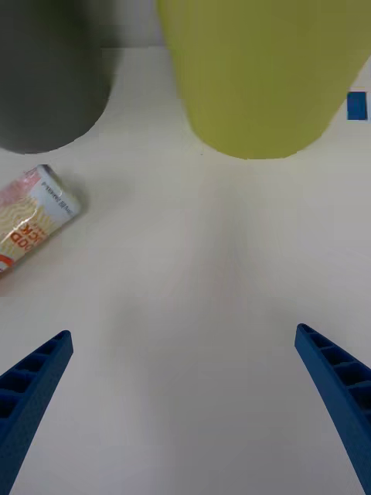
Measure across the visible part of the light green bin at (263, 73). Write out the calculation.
Real size ~ 14.4 cm
Edges: (176, 79), (355, 79)
Apparent size = 355 - 176 = 179 px
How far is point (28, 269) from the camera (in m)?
0.280
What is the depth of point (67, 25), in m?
0.252
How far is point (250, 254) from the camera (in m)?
0.260
